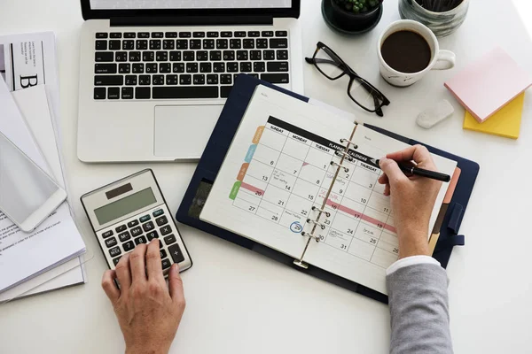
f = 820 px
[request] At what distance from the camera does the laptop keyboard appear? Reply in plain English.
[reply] 116.3 cm or so.
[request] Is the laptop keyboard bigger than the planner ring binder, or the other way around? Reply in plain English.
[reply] I think the laptop keyboard.
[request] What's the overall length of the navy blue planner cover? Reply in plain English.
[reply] I make the navy blue planner cover about 36.9 cm.
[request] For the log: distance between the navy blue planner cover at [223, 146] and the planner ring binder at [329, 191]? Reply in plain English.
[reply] approx 15.9 cm
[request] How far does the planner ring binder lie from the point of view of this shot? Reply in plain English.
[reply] I'd estimate 112.1 cm.
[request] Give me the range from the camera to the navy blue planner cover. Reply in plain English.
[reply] The depth is 113.4 cm.
